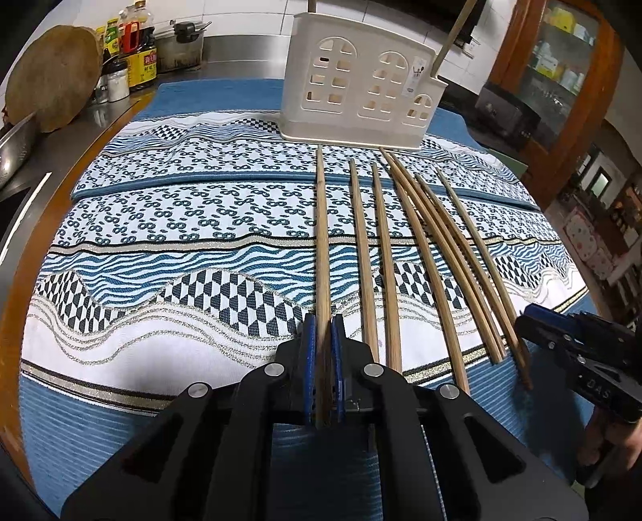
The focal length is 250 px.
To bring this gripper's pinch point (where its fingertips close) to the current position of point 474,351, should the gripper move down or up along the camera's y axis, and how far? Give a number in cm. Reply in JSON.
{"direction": "down", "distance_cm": 2.8}

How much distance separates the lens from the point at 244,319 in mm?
124

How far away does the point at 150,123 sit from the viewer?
0.23 m

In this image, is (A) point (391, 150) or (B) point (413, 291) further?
(A) point (391, 150)

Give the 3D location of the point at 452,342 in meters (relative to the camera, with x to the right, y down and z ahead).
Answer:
(0.081, 0.052, 0.134)

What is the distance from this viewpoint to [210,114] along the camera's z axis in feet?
0.86

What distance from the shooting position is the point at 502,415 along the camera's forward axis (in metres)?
0.11

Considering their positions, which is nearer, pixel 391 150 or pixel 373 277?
pixel 373 277

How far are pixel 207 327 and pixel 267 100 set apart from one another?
13.56 inches

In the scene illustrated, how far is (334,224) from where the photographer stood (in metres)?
0.18

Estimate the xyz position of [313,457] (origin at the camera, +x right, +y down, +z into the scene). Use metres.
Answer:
(-0.005, 0.092, 0.087)

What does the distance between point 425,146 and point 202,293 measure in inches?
13.88

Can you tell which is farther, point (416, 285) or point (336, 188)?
point (336, 188)

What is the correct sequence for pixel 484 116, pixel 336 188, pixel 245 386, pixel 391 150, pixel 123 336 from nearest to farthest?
1. pixel 245 386
2. pixel 123 336
3. pixel 336 188
4. pixel 391 150
5. pixel 484 116

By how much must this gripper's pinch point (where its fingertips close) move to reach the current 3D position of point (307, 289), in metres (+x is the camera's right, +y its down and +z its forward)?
(-0.009, -0.018, 0.012)

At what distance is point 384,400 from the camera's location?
63 millimetres

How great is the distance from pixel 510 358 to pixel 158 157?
0.35 metres

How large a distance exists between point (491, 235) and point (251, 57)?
1.03 meters

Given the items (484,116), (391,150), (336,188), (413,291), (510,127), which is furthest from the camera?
(484,116)

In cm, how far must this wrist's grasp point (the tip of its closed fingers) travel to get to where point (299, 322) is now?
1.3

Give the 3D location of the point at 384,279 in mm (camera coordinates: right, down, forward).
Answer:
(39, 13, 156)

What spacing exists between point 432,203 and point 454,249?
6.3cm

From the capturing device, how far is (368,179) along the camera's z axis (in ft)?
0.73

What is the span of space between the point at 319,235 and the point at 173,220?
105mm

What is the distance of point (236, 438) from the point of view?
4.8 centimetres

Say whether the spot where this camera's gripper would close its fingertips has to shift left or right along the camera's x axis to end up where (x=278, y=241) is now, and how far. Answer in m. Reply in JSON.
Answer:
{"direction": "left", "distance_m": 0.029}

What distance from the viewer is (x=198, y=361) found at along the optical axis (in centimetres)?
10.4
